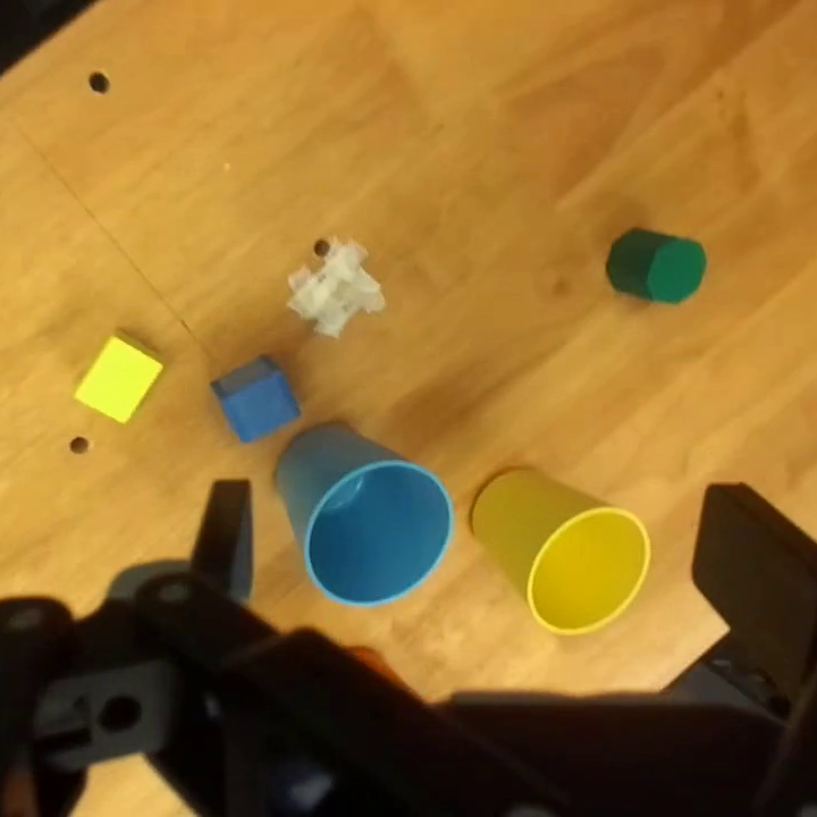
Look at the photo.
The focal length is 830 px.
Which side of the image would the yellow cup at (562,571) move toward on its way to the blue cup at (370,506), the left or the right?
Left.
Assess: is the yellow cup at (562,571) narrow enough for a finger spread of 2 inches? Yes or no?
No.
